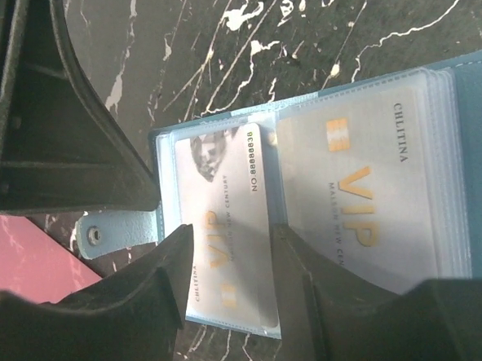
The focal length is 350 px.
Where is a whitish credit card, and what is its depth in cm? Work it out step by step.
Location: (223, 205)
Edges: (215, 132), (233, 325)
Span in pixels = √((233 - 215)² + (325 - 132)²) = 194 px
Actual span ≈ 8.9 cm
Distance from the camera = focal length × actual span / span in pixels = 350 × 8.9 / 194 = 16.1 cm
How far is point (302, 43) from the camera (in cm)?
14.2
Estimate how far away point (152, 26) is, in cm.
19.4
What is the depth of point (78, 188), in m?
0.164
